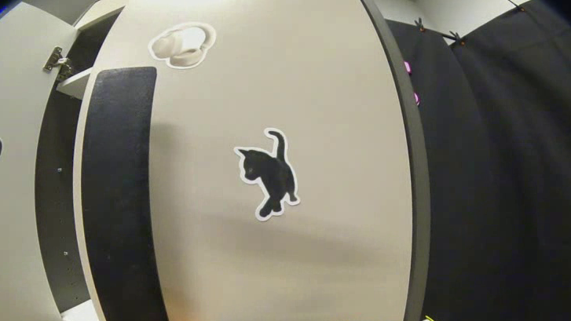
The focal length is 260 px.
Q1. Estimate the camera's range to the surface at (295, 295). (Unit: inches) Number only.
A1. 5.2

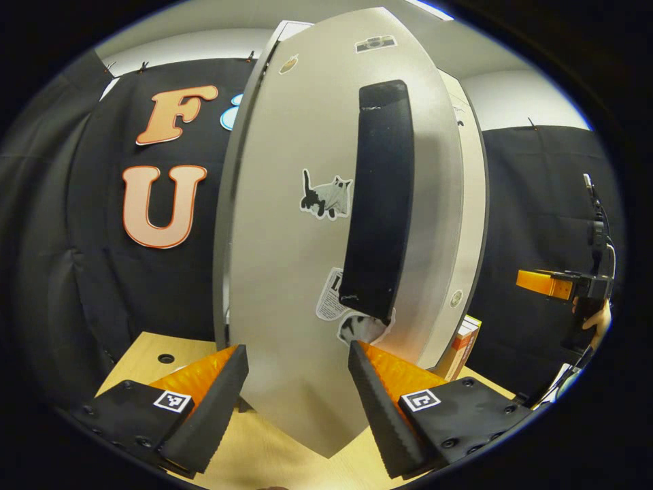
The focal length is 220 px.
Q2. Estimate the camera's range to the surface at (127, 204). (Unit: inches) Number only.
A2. 18.6

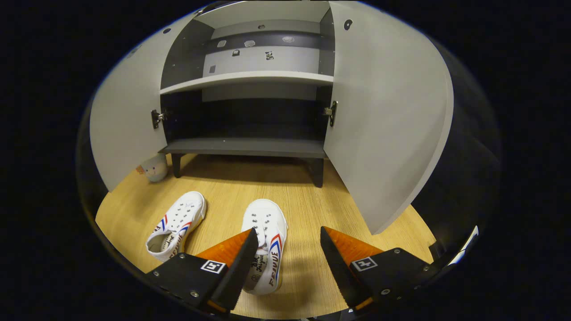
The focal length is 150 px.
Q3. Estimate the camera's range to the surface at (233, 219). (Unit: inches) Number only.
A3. 11.4

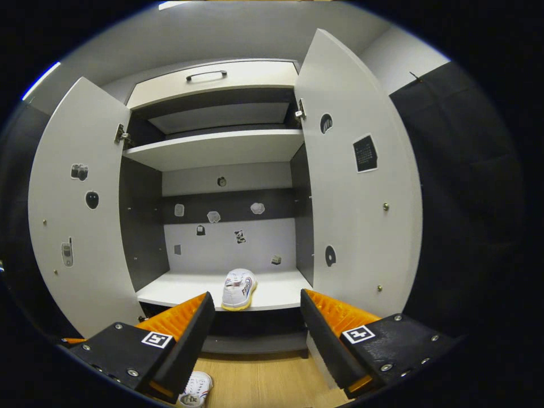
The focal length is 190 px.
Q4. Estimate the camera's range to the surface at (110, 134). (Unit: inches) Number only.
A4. 10.8

